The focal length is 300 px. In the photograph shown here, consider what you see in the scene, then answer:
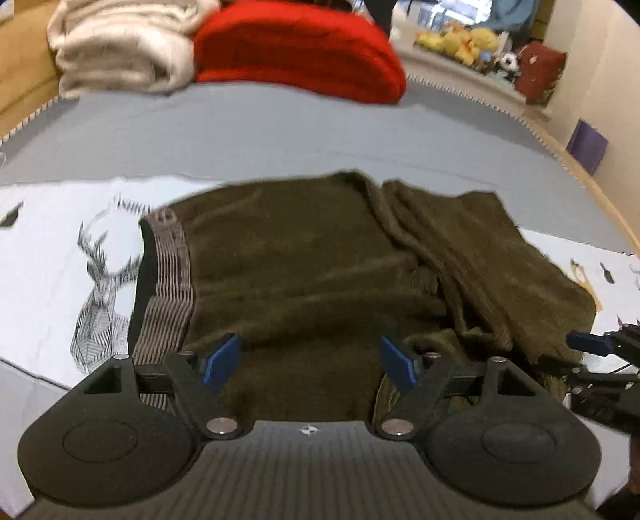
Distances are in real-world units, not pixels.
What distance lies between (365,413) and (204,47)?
0.857 metres

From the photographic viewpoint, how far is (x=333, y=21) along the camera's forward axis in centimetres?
55.9

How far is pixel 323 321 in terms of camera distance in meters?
0.270

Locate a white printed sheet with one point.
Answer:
(52, 256)

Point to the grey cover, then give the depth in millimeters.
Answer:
(280, 132), 544 millimeters

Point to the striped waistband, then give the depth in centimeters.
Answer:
(168, 280), 27.6 centimeters

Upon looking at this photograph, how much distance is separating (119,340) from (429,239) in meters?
0.384

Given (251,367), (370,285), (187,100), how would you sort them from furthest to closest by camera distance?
(187,100), (370,285), (251,367)

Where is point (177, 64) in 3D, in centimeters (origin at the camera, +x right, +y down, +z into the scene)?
(-35.1, -53.4, 58.8)

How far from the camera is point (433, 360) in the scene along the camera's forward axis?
10.0cm

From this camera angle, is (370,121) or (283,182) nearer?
(283,182)

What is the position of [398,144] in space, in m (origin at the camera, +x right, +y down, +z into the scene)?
(0.188, -0.266, 0.586)

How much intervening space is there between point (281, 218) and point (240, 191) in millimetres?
74

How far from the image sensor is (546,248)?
0.456 metres

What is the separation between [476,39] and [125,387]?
69.17 inches

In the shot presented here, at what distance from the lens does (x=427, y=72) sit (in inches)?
41.91

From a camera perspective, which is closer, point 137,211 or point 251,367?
point 251,367

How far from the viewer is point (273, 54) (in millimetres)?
617

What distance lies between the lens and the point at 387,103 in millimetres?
740

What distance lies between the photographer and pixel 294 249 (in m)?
0.336
